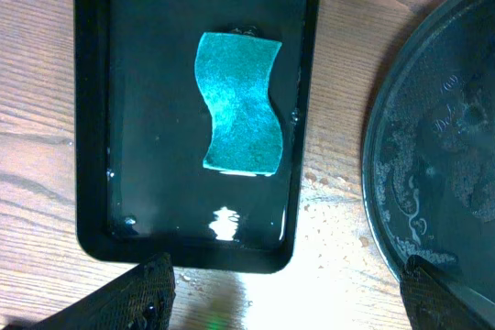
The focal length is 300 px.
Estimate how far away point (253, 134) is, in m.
0.25
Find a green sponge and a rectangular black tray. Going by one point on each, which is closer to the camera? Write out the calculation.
Green sponge: at (236, 56), depth ≈ 24.1 cm
Rectangular black tray: at (152, 198), depth ≈ 28.6 cm
Compare the depths: 24.1 < 28.6
Closer: green sponge
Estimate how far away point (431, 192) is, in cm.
29.3
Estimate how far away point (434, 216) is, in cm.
29.6
